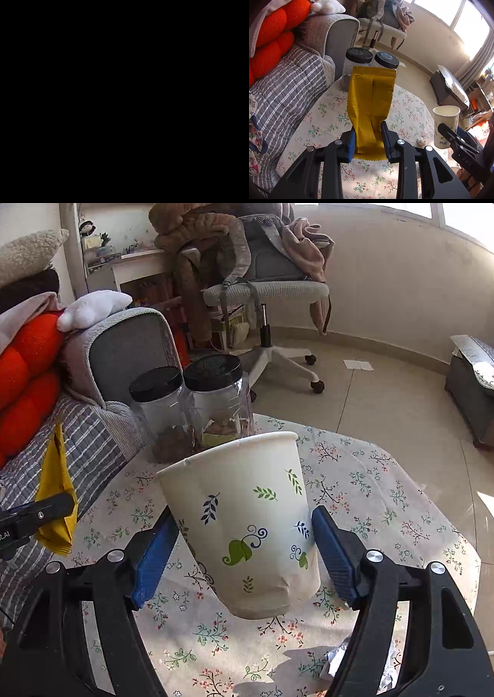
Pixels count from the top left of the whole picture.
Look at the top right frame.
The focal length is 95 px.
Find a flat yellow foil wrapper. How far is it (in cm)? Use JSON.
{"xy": [371, 98], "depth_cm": 10.9}
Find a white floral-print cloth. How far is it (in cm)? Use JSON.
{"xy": [329, 116], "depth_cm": 28.2}
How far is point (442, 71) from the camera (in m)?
1.004
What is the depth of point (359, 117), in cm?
10.9
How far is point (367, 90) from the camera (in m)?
0.108
